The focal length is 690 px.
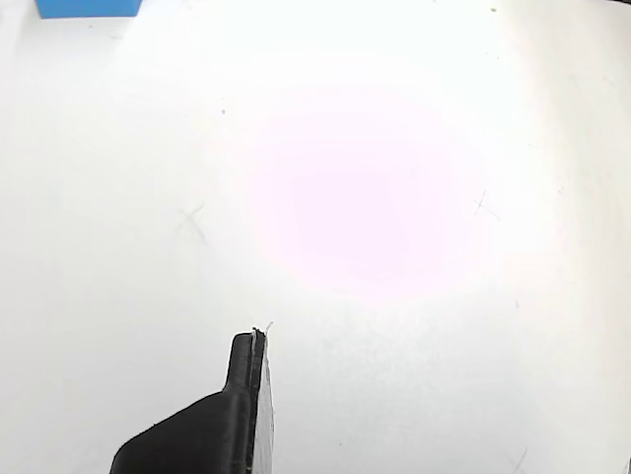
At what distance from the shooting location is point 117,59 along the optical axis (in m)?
0.261

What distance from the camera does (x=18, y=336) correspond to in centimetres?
21.1

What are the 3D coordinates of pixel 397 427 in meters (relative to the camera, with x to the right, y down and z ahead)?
(0.021, 0.061, 0.215)

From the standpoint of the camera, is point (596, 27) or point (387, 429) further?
point (596, 27)

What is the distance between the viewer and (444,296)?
0.771 ft

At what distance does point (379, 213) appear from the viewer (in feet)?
0.804

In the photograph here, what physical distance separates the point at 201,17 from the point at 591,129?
0.576 ft

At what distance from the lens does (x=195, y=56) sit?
0.265m

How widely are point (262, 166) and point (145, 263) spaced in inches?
2.20

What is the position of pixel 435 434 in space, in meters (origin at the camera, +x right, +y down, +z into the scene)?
(0.034, 0.065, 0.215)

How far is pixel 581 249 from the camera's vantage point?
0.249 metres

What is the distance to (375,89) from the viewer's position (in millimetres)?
267

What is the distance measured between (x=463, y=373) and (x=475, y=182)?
0.245ft

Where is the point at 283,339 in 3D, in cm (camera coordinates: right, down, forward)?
(-1.7, 3.3, 22.3)

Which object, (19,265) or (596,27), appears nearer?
(19,265)

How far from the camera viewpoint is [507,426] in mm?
218

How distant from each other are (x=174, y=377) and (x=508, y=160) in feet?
0.495

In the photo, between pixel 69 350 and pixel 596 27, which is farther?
pixel 596 27

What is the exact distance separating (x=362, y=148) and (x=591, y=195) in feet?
0.314

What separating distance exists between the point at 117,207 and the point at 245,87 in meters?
0.070

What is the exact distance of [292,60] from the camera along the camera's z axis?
26.8 centimetres
